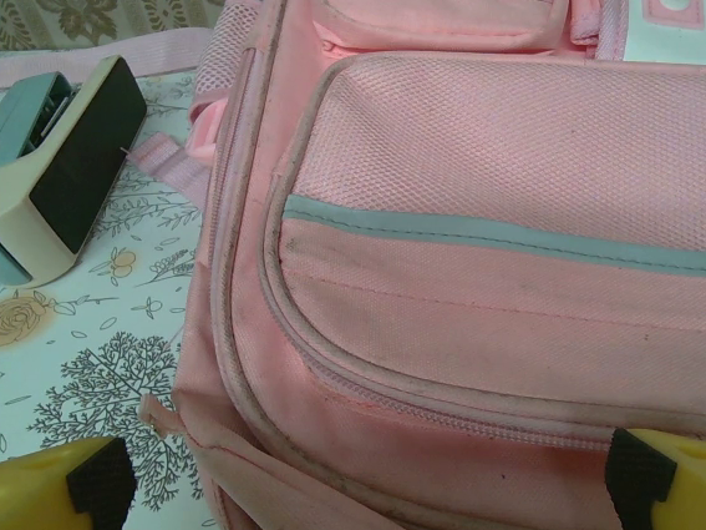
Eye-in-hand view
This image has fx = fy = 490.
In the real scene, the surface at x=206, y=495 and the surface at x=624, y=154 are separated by 176 millimeters, point to point.
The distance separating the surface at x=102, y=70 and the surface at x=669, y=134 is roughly 284 millimeters.
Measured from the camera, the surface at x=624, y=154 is 162 millimeters away.
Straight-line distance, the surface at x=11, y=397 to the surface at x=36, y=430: 21 millimeters.
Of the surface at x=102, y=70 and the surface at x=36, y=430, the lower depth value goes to the surface at x=36, y=430.
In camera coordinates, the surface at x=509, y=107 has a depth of 172 millimeters.
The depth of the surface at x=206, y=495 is 150 millimeters.
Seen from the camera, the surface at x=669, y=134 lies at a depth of 167 millimeters.
